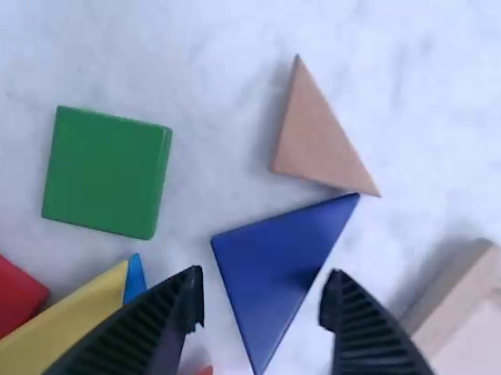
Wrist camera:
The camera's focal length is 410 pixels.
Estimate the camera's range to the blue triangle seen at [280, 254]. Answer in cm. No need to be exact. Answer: 13 cm
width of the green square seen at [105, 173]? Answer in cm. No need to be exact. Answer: 3 cm
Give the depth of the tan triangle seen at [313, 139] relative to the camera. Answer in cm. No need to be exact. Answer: 12 cm
